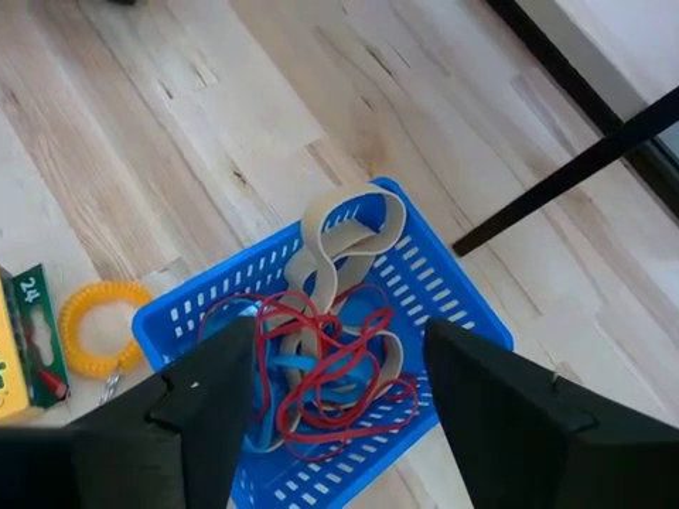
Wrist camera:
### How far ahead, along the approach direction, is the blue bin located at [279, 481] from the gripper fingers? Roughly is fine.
8 cm.

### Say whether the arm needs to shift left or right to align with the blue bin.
Left.

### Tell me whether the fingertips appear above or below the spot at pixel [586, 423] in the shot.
Above.

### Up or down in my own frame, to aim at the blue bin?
Down.

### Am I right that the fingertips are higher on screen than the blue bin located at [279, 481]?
Yes.

